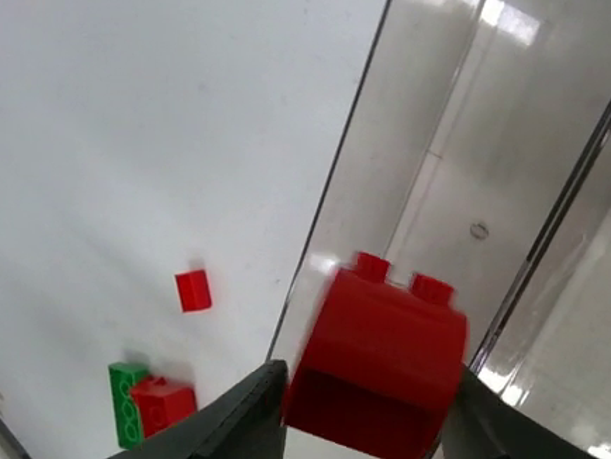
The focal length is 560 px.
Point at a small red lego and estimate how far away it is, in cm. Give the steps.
Location: (193, 289)
Endpoints: (190, 272), (197, 310)
Size in the image = sqrt((197 - 190)**2 + (310 - 272)**2) = 39 px
True size ~ 2.2 cm
Depth = focal length * true size / size in the image = 560 * 2.2 / 39 = 31.6 cm
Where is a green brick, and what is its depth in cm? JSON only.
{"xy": [124, 376], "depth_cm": 38.4}
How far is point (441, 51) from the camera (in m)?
0.23
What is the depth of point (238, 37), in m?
0.28
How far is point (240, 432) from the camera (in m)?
0.10
